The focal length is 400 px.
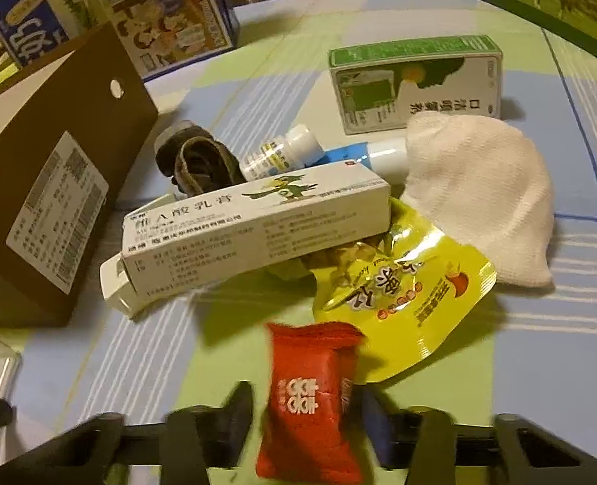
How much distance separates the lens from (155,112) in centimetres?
38.0

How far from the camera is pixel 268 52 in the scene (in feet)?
1.374

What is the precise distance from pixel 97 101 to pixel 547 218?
32.4 cm

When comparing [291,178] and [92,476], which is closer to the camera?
[92,476]

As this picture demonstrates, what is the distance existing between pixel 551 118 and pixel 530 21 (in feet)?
0.695

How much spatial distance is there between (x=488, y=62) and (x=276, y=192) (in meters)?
0.168

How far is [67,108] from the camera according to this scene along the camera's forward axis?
255mm

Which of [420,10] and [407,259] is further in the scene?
[420,10]

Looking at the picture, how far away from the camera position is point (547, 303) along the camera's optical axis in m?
0.167

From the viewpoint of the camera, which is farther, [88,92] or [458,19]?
[458,19]

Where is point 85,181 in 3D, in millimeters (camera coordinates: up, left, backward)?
(49, 158, -272)

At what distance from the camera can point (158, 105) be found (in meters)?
0.406

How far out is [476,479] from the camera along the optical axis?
11.6 cm

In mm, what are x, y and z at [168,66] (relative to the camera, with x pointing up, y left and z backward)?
(224, 161, -457)

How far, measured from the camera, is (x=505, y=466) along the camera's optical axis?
0.061m

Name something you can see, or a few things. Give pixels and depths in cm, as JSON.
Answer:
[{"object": "red snack packet", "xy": [310, 408], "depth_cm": 14.0}, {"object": "small white bottle", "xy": [280, 153], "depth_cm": 23.2}, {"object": "green carton", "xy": [415, 83], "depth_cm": 24.5}, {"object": "yellow snack pouch", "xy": [410, 305], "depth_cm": 17.3}, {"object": "white cloth", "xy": [486, 191], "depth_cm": 17.3}, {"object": "long white medicine carton", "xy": [264, 224], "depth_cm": 17.6}]

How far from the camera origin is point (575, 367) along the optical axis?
0.469 feet

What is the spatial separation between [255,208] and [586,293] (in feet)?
0.546
